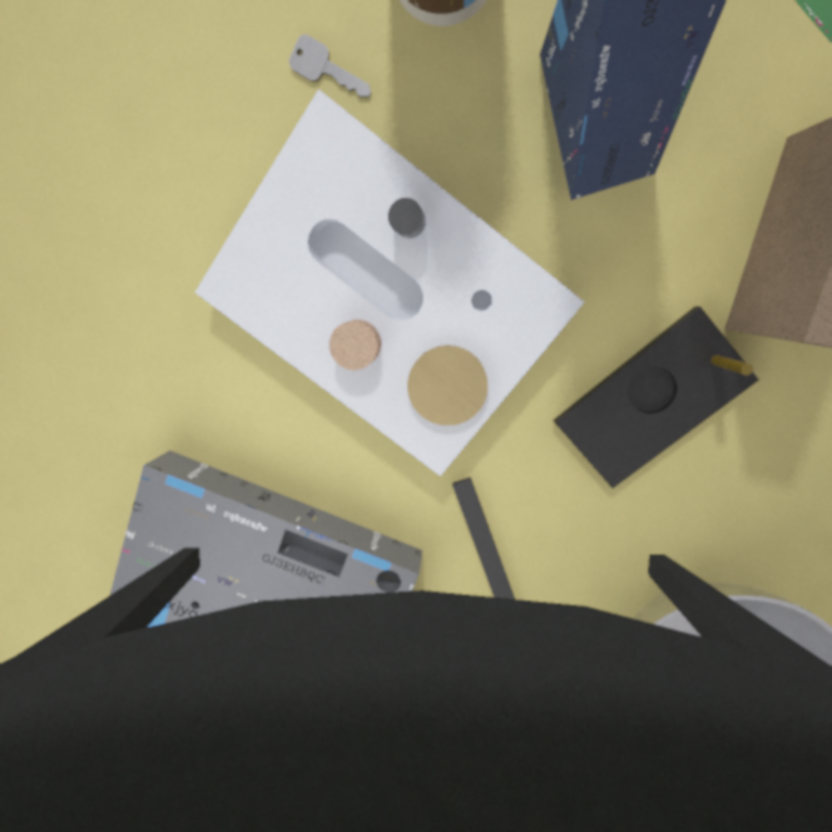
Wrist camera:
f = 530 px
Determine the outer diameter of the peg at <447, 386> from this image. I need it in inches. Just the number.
2
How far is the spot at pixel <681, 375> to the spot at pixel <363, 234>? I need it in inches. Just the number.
9
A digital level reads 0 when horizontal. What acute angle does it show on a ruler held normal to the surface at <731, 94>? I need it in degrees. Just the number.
90
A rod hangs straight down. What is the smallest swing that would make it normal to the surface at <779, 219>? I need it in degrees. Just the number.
90
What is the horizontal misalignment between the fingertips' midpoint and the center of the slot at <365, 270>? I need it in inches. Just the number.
3
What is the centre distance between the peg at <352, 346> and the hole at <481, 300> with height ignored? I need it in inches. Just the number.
3
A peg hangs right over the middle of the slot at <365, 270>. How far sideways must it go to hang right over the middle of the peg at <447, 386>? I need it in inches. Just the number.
4
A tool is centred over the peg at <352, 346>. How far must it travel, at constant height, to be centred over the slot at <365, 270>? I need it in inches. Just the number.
2
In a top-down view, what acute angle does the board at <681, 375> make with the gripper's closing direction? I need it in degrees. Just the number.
43
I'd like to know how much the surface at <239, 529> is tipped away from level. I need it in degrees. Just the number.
0
